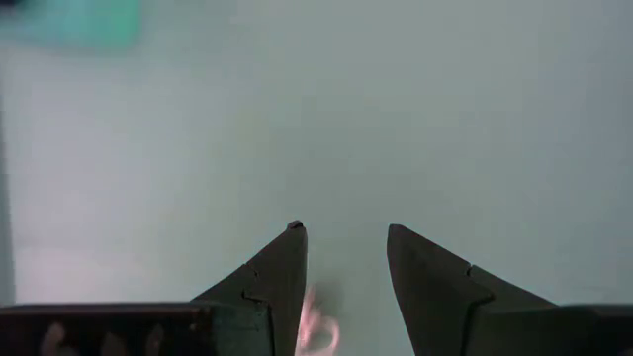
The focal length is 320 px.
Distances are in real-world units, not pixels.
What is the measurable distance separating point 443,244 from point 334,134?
0.313 feet

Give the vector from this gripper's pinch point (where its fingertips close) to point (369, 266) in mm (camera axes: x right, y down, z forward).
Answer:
(22, 36, 96)

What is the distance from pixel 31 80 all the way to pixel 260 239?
0.655 ft

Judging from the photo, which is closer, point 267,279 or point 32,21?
point 267,279

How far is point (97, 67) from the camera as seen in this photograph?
217 millimetres

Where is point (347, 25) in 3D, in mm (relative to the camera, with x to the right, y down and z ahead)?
(17, -92, 189)

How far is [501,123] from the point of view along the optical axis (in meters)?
0.183

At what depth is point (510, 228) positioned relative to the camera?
0.189m

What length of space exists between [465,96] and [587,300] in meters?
0.140

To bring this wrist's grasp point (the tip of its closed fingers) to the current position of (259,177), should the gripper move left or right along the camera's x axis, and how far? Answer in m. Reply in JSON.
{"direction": "left", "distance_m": 0.049}

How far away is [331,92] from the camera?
0.196 m

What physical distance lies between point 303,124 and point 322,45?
48 mm

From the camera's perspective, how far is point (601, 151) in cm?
17.7

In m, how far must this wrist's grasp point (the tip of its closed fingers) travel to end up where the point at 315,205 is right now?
0.098

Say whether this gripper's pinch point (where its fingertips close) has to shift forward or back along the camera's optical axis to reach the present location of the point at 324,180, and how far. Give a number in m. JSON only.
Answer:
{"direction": "forward", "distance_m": 0.094}

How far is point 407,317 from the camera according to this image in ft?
0.289

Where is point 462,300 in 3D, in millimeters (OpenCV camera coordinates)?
(28, 23, 61)

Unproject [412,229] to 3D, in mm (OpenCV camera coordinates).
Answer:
(58, 30, 199)

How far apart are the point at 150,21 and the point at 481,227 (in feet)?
0.809

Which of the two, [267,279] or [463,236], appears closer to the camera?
[267,279]

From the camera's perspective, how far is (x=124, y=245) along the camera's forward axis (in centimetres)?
23.2

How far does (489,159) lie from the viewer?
187mm

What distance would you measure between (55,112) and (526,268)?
331 millimetres

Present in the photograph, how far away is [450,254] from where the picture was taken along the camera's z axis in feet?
0.266

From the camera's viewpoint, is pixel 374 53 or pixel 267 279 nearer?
pixel 267 279
